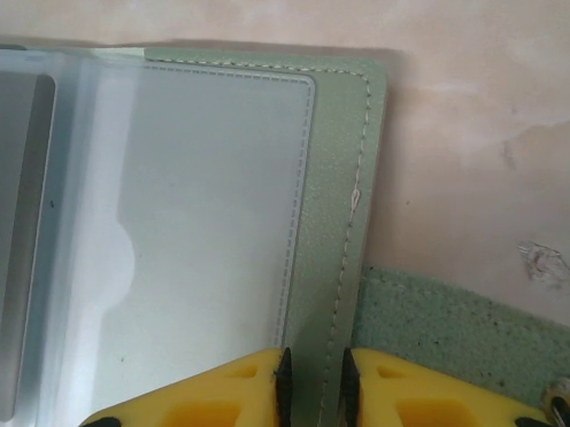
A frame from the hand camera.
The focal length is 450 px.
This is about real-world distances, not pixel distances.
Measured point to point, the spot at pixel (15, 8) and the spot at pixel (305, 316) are twelve centimetres apart.
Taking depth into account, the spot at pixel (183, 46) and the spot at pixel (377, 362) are nine centimetres apart.
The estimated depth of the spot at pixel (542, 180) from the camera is eight centimetres.
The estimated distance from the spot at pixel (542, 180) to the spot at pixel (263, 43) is seven centimetres.
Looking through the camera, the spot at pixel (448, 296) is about nine centimetres away.
